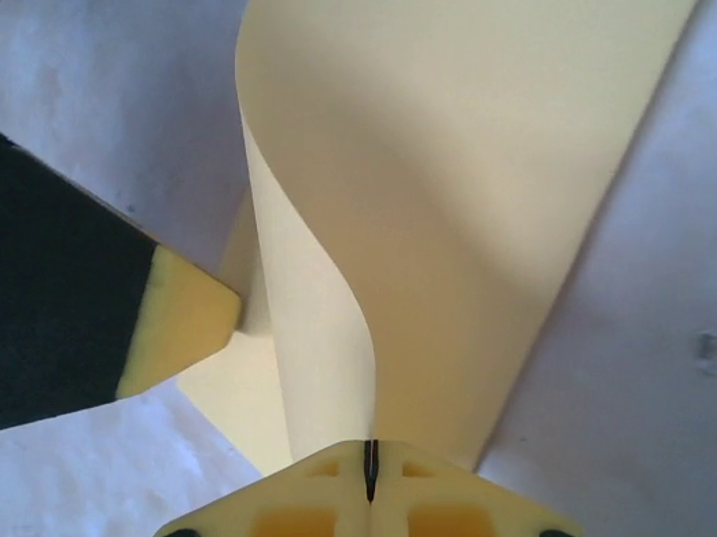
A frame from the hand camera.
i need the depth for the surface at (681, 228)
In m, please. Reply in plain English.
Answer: From the viewpoint of this photo, the surface at (681, 228) is 0.093 meters away.
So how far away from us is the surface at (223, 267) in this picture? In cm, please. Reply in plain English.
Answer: The distance between the lens and the surface at (223, 267) is 16.3 centimeters.
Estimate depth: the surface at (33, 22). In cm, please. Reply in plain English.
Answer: From the lens, the surface at (33, 22) is about 25.2 centimeters away.
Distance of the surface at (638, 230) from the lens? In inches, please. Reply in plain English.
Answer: Measured from the camera, the surface at (638, 230) is 3.8 inches away.
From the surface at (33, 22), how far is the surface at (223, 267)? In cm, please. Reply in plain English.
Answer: Going straight from the surface at (33, 22) to the surface at (223, 267) covers 18.2 centimeters.
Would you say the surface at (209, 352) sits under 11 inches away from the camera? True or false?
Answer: True
